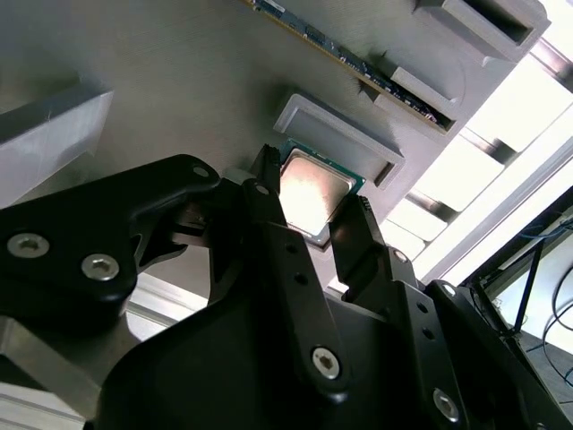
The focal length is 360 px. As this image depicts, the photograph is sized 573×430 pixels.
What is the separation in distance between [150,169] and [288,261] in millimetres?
47

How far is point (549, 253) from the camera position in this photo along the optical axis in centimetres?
107.5

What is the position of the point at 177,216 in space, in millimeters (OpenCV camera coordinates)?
(-32, 1, 105)

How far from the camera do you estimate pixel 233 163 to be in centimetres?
16.9

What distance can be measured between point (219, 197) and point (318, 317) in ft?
0.177

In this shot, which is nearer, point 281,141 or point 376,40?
point 376,40

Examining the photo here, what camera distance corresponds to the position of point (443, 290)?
11.1cm

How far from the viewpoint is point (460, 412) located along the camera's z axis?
67 mm

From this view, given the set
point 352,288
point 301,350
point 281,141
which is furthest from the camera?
point 281,141

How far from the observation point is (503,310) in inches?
46.82

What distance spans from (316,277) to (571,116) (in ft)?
0.516

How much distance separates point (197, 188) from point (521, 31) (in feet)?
0.388

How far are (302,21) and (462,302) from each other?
11.4 cm

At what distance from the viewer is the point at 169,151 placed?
0.547 feet

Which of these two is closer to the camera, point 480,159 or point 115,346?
point 115,346

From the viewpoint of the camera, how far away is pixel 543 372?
1.565 meters

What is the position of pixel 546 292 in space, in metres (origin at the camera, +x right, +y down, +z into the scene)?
(0.866, 0.264, 1.162)

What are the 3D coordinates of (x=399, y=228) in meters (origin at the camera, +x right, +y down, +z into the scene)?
(0.063, 0.009, 0.196)

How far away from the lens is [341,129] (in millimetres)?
148

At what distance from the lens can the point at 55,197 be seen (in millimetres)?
75

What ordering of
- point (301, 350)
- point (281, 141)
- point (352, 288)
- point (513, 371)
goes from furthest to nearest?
point (281, 141)
point (352, 288)
point (513, 371)
point (301, 350)

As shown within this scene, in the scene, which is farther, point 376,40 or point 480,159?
point 480,159
